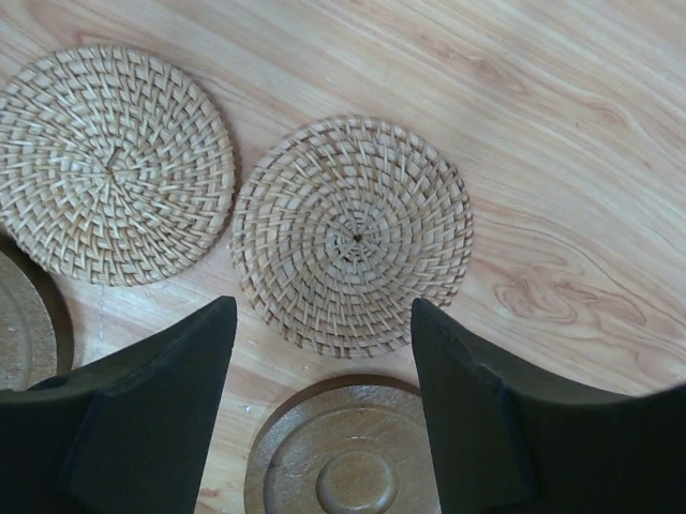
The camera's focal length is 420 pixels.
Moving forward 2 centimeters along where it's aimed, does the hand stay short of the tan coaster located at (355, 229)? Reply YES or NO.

YES

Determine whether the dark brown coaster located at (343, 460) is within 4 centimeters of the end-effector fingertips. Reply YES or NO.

NO

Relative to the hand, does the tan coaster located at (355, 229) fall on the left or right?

right

